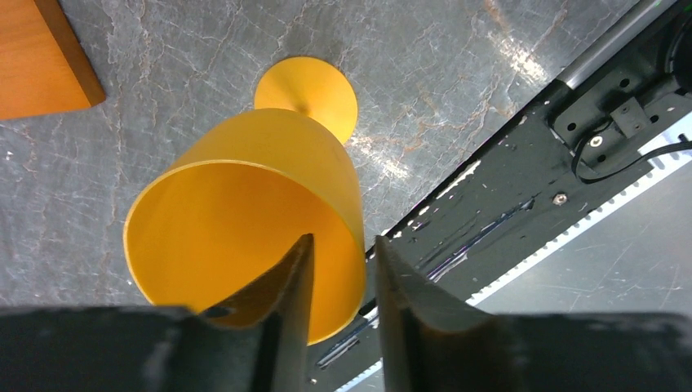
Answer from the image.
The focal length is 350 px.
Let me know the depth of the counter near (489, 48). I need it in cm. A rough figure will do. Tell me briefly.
About 23 cm from the camera.
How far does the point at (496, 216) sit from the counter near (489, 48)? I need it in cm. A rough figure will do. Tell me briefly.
Roughly 14 cm.
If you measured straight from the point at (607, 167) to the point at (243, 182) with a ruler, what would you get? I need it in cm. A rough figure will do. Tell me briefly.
Around 27 cm.
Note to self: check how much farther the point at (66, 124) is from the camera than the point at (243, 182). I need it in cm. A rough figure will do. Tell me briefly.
Something like 9 cm.
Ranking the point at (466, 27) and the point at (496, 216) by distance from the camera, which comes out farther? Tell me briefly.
The point at (496, 216) is more distant.
